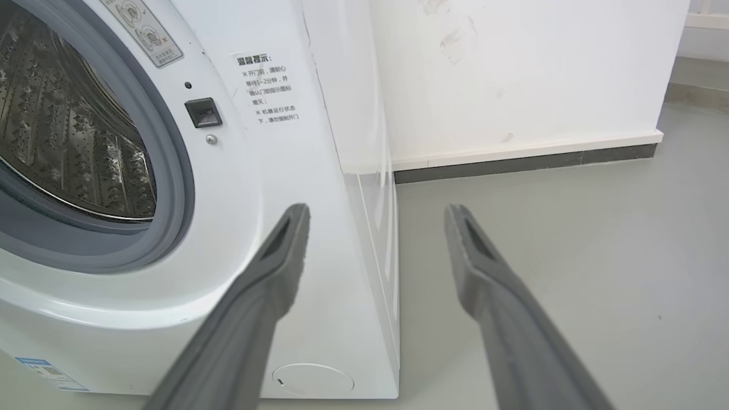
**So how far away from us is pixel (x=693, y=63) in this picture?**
The depth of pixel (x=693, y=63) is 1091 millimeters.

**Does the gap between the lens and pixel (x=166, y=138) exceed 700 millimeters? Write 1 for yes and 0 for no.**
0

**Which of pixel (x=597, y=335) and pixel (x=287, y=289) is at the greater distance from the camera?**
Between pixel (x=597, y=335) and pixel (x=287, y=289), the more distant from the lens is pixel (x=597, y=335).

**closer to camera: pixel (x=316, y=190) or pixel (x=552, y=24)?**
Weighing pixel (x=316, y=190) against pixel (x=552, y=24) for camera distance, the nearer is pixel (x=316, y=190).

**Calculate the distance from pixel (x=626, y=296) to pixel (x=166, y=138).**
The 3D distance between pixel (x=626, y=296) and pixel (x=166, y=138) comes to 722 millimeters.

